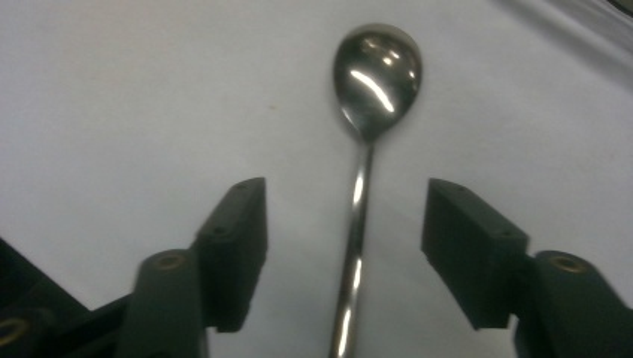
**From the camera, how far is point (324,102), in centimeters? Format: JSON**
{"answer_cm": 14.1}

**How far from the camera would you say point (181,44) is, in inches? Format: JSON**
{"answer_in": 5.8}

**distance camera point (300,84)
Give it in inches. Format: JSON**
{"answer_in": 5.6}

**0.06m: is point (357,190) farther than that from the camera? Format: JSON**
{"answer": true}

